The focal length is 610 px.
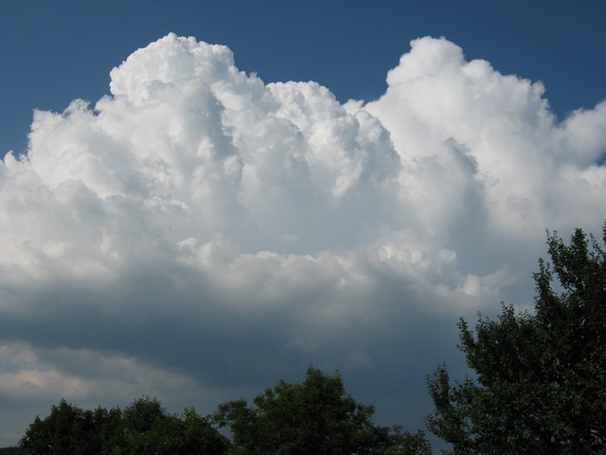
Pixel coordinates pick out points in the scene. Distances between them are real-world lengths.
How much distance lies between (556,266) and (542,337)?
452 centimetres

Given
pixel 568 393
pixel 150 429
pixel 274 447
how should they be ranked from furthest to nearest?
pixel 150 429 → pixel 274 447 → pixel 568 393

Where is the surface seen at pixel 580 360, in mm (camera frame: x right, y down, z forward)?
(14750, 7061, 32188)

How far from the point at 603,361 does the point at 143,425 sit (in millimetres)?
57636

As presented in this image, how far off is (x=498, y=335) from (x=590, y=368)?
6142 millimetres

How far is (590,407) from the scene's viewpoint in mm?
29922

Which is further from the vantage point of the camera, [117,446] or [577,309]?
[117,446]

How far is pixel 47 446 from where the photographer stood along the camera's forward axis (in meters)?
77.0

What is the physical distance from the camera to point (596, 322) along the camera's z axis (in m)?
31.9

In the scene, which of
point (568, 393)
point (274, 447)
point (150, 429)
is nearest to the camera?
point (568, 393)

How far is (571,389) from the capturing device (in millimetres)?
30906

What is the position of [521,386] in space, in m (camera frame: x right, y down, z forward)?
(11.73, 8.52, 32.59)

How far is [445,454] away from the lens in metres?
36.7

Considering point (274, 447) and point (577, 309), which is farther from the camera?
point (274, 447)

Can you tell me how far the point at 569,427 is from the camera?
30109 millimetres

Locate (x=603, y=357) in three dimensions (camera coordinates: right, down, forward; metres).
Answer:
(15.05, 6.52, 30.36)

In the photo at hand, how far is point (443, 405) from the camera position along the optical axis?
38.6 meters

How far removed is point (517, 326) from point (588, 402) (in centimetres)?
620

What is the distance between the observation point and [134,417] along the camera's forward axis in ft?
244

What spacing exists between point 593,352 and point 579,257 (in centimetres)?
566

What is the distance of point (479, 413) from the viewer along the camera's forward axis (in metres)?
33.9

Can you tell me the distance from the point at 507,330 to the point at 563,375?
4.59 meters
